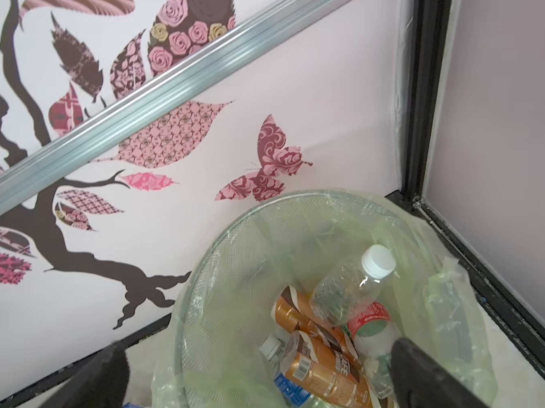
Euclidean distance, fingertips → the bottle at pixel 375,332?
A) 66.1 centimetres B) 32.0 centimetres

B

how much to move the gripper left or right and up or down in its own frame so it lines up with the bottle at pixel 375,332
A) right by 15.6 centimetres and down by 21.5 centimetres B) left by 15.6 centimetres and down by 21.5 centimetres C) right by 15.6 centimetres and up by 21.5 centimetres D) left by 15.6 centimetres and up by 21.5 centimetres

A

